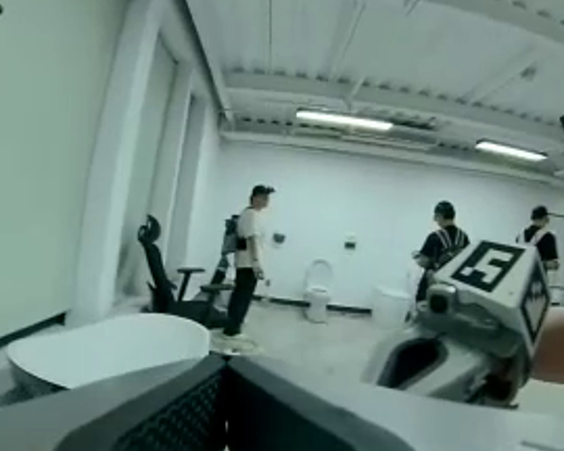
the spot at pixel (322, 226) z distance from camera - 4.1 metres
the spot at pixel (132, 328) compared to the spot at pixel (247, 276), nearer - the spot at pixel (132, 328)
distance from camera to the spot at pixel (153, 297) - 2.0 metres
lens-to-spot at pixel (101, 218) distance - 1.5 metres
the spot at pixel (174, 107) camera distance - 2.4 metres
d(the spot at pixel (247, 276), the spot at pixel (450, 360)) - 2.9 metres
